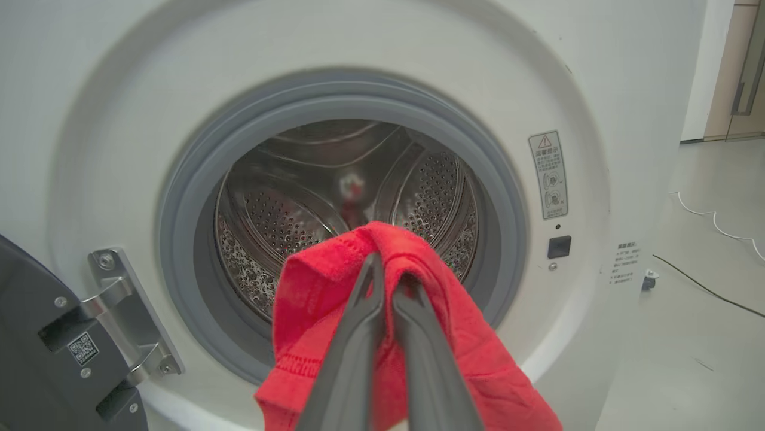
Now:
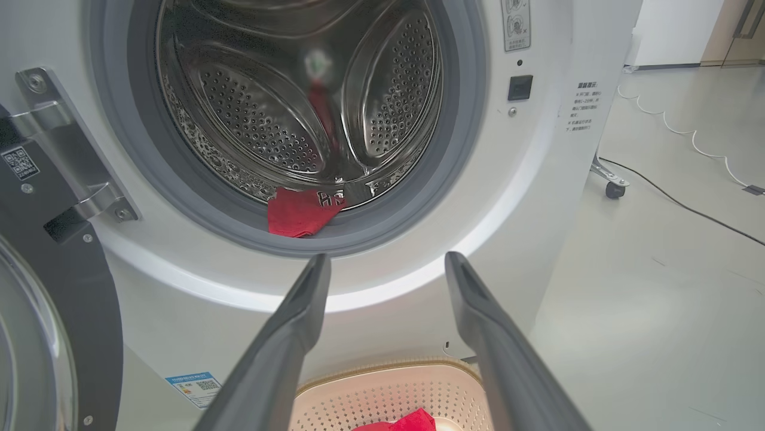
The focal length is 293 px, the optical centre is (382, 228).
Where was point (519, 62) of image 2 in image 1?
[557, 226]
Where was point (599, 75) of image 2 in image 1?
[637, 235]
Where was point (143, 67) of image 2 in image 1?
[205, 237]
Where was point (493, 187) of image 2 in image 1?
[536, 333]
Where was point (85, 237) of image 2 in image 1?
[131, 407]
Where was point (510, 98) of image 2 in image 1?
[550, 256]
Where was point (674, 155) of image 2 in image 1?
[698, 239]
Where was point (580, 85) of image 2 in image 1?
[619, 246]
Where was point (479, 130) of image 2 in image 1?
[520, 282]
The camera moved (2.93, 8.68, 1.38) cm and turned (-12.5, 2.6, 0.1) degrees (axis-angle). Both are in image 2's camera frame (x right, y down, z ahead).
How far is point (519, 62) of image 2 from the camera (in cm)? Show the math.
In image 1: (557, 226)
Lens distortion: small
Without the rotation = (557, 226) rotated by (12.5, -2.6, -0.1) degrees = (543, 162)
Disparity in y = 162 - 62 = 100 px
Pixels from centre = 162 - 228 = -66 px
Depth = (focal length * move down - pixels from centre * move ahead) / disparity = (293 * 8.68 - (-66) * 1.38) / 100 = (2543.24 - (-91.08)) / 100 = 2634.32 / 100 = 26.3 cm
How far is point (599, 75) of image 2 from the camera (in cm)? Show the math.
In image 1: (637, 235)
Lens distortion: too large to triangulate
Estimated depth: about 25.9 cm
